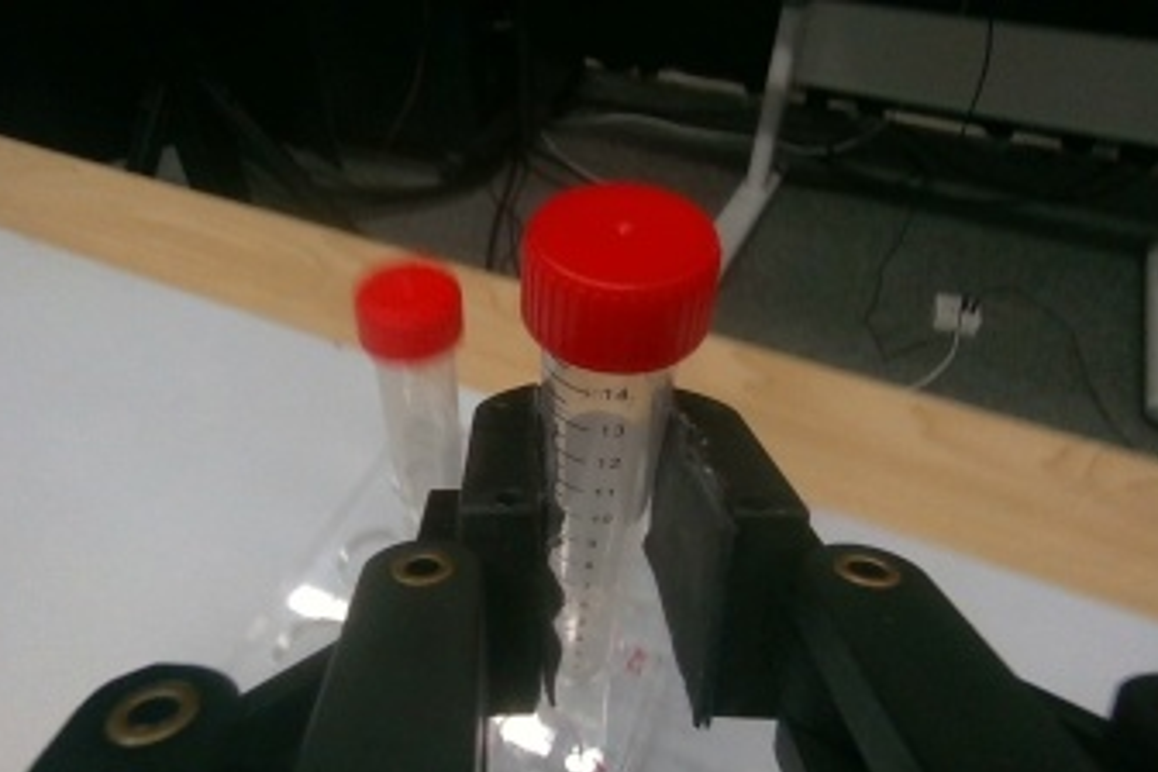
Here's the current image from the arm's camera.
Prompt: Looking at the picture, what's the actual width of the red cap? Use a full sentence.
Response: The real width of the red cap is roughly 0.7 inches.

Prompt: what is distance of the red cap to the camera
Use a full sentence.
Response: The camera's distance to the red cap comes out to 2.5 inches.

